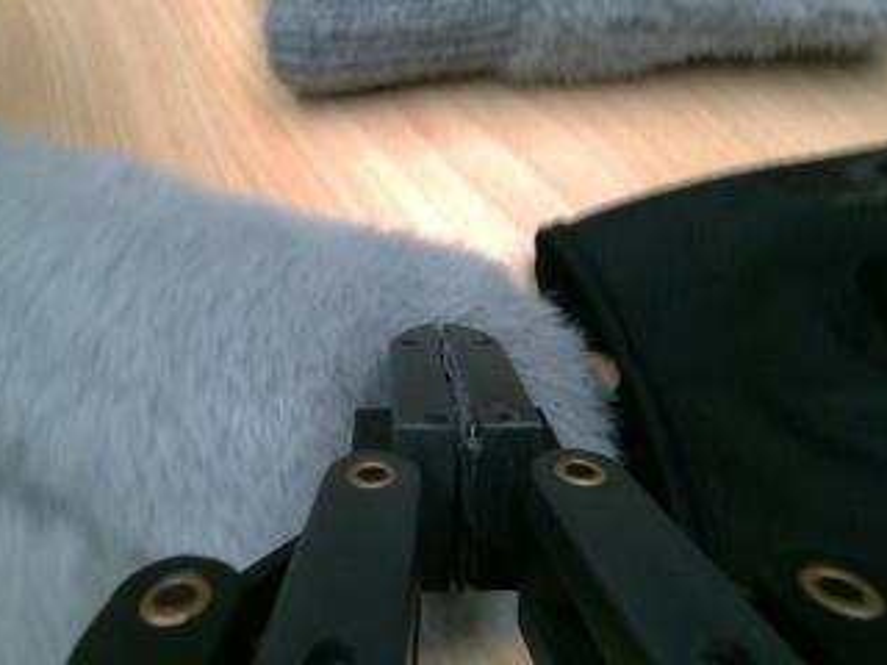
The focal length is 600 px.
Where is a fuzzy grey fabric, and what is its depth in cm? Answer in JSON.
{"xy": [347, 45], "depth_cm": 14.6}
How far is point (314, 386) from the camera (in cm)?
10.0
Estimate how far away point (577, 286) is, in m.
0.116
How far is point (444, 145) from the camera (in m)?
0.156
